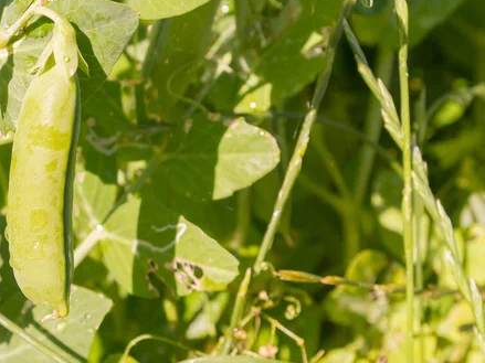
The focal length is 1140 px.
Hey, how wide's the pea pod @ (x=44, y=189) in m?
about 0.02 m
Please, the length of the pea pod @ (x=44, y=189) in m?
about 0.07 m
Find the real distance, not the image one, between the pea pod @ (x=44, y=189) and the broad green leaf @ (x=18, y=64). (in m)
about 0.05 m
